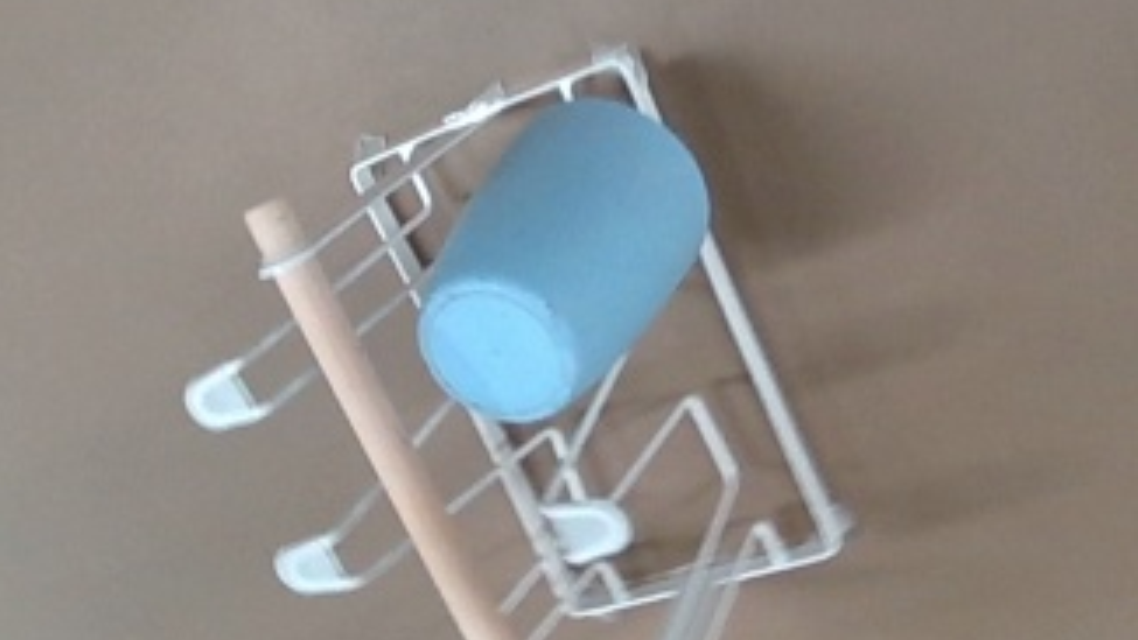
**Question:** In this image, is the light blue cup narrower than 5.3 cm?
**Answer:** No

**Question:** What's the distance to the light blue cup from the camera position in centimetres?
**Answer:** 41.2 cm

